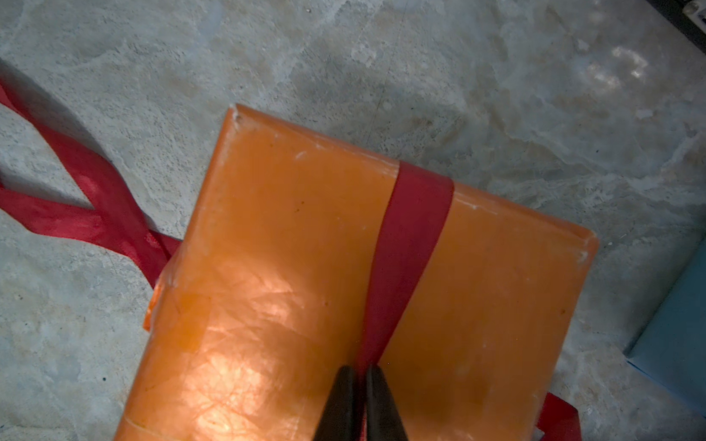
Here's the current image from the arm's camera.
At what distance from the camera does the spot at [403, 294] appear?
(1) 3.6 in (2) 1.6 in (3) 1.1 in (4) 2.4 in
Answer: (1)
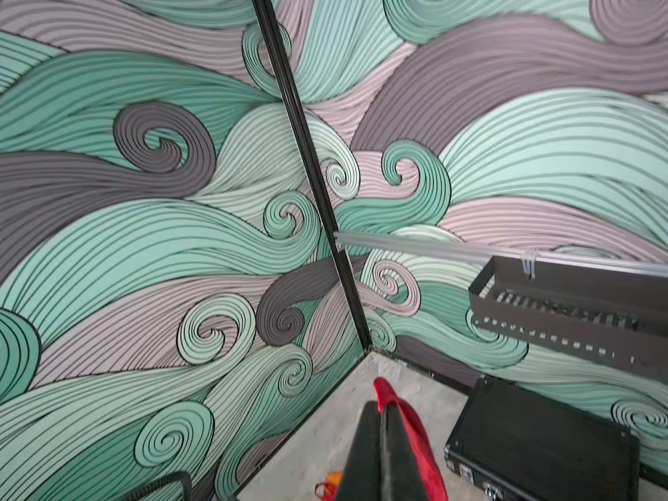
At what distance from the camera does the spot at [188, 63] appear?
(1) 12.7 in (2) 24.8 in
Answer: (2)
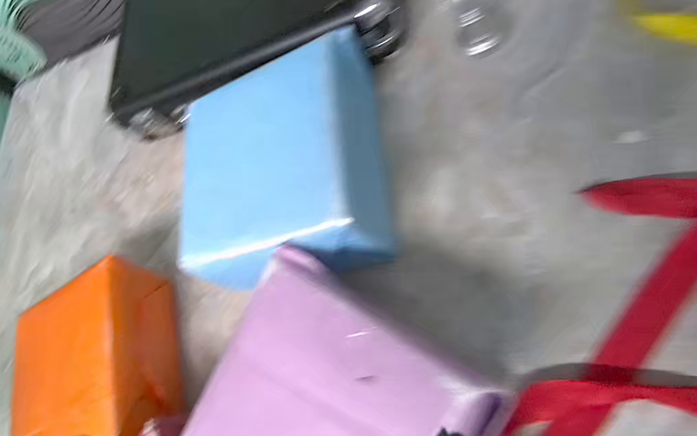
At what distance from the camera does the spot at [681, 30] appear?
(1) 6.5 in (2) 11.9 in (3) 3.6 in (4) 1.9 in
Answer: (2)
